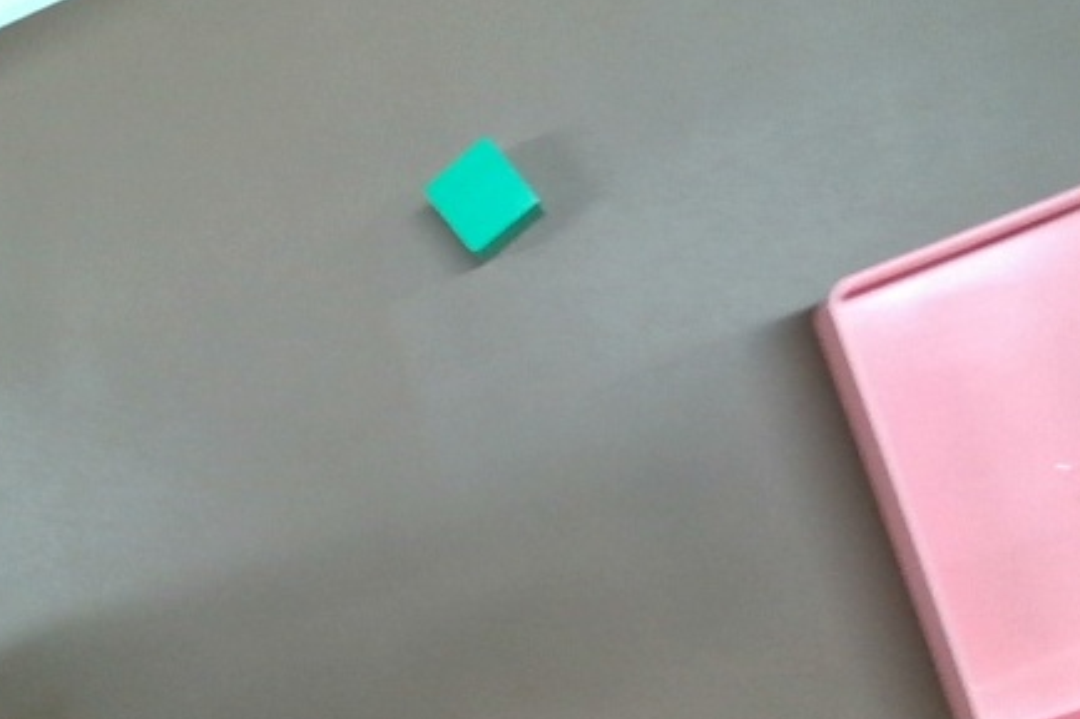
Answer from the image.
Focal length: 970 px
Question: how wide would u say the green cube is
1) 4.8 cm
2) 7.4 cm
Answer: 1

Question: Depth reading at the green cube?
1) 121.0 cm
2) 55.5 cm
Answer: 2

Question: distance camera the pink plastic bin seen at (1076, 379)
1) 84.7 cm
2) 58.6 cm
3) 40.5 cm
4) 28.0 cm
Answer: 2

